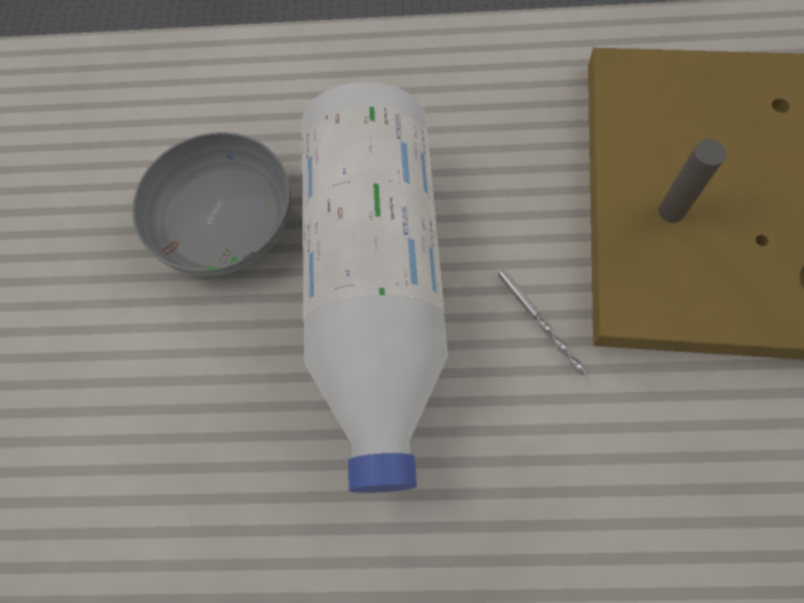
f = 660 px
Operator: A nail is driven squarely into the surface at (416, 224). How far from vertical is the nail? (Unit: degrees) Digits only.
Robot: 45
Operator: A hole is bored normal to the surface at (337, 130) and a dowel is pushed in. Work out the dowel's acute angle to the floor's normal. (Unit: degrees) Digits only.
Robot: 19
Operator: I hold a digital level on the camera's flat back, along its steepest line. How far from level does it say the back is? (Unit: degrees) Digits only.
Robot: 22
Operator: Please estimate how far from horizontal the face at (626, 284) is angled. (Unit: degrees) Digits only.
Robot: 0
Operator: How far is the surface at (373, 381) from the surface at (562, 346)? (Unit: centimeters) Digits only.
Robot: 11.1
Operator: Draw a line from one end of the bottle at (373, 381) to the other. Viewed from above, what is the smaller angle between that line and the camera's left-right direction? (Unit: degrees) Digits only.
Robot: 86
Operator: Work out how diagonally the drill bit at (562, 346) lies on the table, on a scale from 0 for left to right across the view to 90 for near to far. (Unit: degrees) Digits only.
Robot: 56
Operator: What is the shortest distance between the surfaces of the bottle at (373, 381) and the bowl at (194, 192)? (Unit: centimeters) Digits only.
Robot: 1.0
